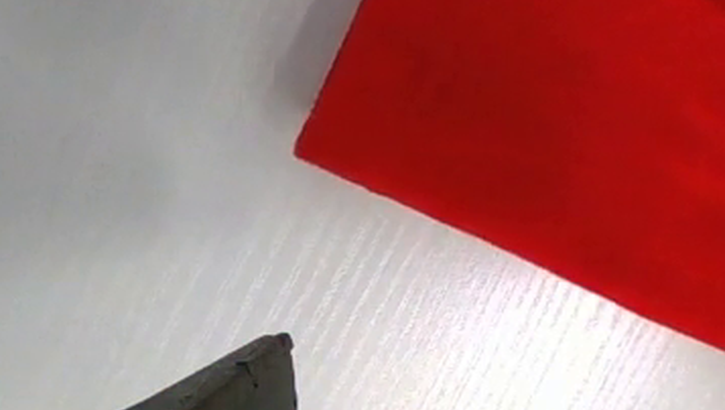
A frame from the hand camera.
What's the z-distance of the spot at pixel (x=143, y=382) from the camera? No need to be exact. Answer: It's about 19 centimeters away.
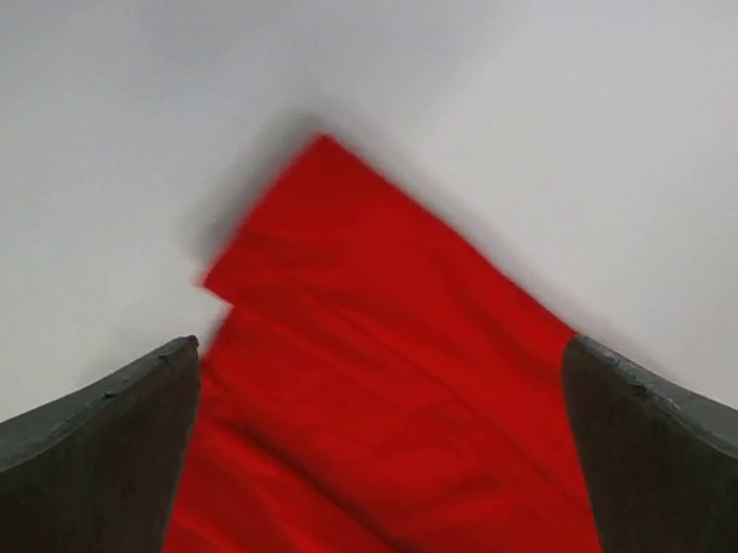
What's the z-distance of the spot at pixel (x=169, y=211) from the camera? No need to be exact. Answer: It's about 28 centimeters away.
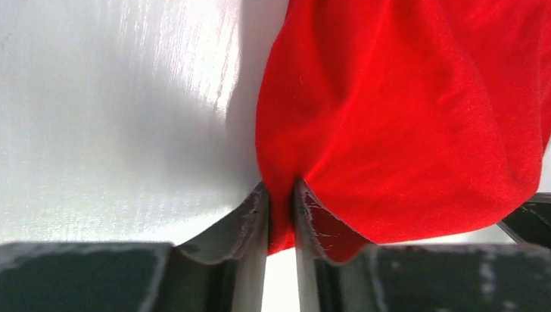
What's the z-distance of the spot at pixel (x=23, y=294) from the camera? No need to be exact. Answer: It's about 3 centimeters away.
